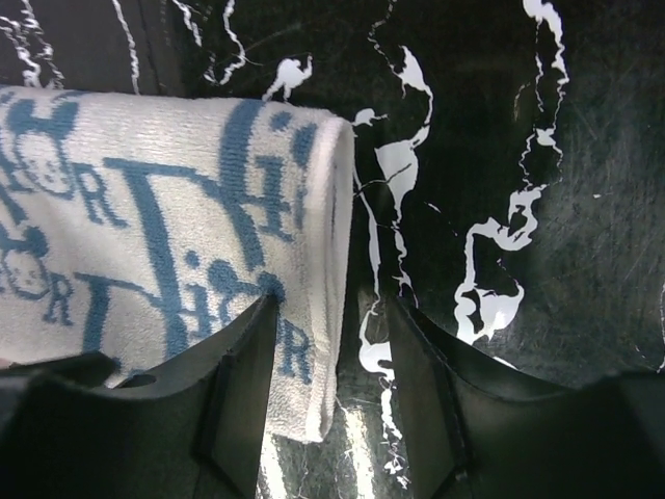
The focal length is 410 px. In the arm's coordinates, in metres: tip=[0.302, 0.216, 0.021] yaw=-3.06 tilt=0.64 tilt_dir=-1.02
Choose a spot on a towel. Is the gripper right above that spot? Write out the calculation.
Towel: pixel (156, 212)
Where the gripper would land: (331, 306)
Gap right in the image ≈ -0.060 m
Gap up in the image ≈ 0.034 m
Image right, in the arm's axes = (cos(yaw), sin(yaw)) = (cos(-3.06), sin(-3.06)) = (-0.997, -0.082)
Image up, in the arm's axes = (-sin(yaw), cos(yaw)) = (0.082, -0.997)
Move = gap right × image right + gap up × image up = -0.060 × (-0.997, -0.082) + 0.034 × (0.082, -0.997) = (0.063, -0.029) m
Target = tip + move = (0.302, 0.216) + (0.063, -0.029) = (0.365, 0.187) m
Distance to move = √(0.063² + (-0.029)²) = 0.069 m
Lined up (within 0.02 m)? 0.069 ≥ 0.02, so no
